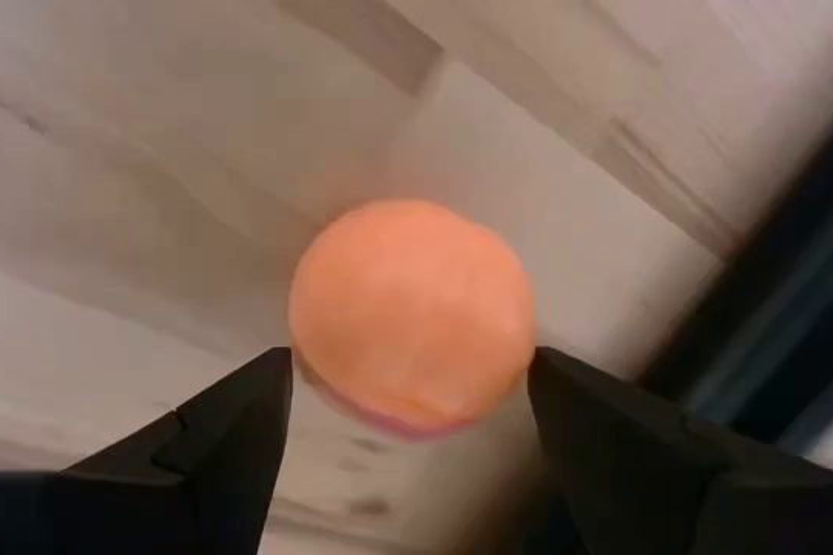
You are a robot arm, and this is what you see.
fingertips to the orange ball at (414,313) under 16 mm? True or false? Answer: false
